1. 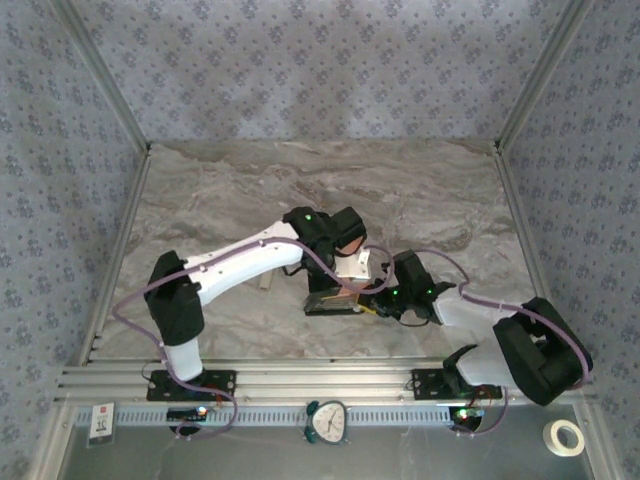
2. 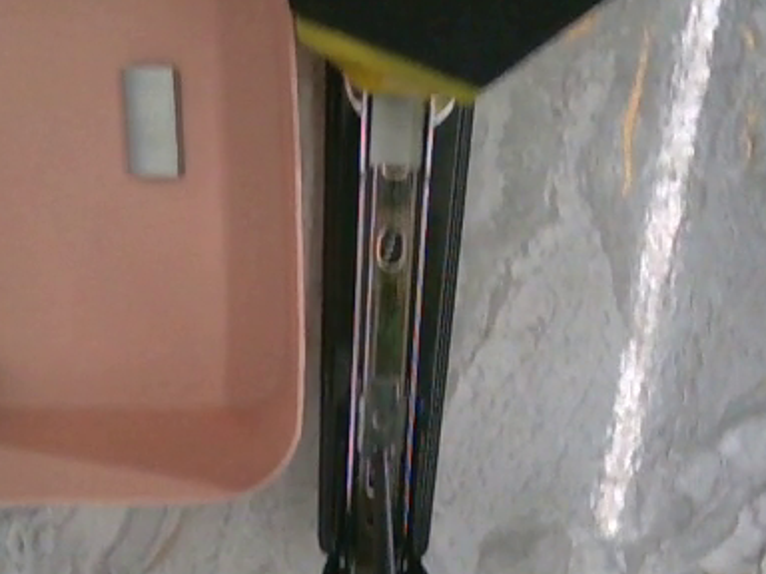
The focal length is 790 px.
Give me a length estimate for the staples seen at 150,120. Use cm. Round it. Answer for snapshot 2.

3 centimetres.

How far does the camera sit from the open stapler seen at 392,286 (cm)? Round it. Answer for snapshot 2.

19 centimetres.

